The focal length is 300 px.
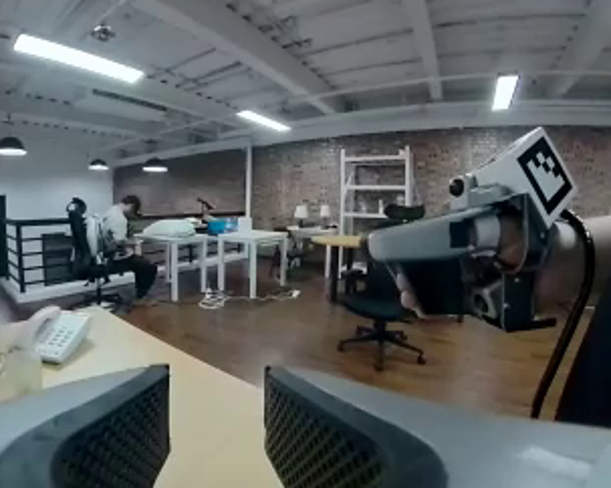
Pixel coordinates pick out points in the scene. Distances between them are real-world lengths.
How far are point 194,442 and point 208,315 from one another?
2711mm

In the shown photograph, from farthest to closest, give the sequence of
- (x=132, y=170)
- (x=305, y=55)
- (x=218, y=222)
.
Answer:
(x=132, y=170) → (x=218, y=222) → (x=305, y=55)

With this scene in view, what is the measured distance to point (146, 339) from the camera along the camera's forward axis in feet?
2.645

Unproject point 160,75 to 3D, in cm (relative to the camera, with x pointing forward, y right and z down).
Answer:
(348.0, -187.8, -235.4)

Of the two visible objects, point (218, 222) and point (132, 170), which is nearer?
point (218, 222)

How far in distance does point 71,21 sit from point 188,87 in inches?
88.87

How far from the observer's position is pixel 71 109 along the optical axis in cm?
389.4

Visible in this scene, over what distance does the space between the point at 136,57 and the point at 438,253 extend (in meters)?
4.013

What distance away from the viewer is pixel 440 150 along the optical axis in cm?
479.9

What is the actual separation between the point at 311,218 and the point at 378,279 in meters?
3.108

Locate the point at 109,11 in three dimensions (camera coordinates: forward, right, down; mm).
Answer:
(1473, -1250, -1659)

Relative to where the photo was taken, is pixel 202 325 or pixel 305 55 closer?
pixel 202 325

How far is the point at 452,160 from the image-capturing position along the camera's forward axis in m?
4.743

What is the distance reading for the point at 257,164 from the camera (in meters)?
6.006

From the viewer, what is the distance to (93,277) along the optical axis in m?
2.432

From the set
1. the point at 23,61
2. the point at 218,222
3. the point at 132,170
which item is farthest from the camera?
the point at 132,170

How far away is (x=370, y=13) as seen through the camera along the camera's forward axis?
2.535 meters

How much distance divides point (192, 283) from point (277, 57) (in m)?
3.130

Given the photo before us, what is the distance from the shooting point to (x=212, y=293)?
372.5 cm

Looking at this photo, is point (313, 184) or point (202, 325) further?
point (313, 184)

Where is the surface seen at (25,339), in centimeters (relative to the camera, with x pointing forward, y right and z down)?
(55.3, -70.2, 27.1)

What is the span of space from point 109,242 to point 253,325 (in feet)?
5.368

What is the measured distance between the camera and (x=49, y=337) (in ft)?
1.998
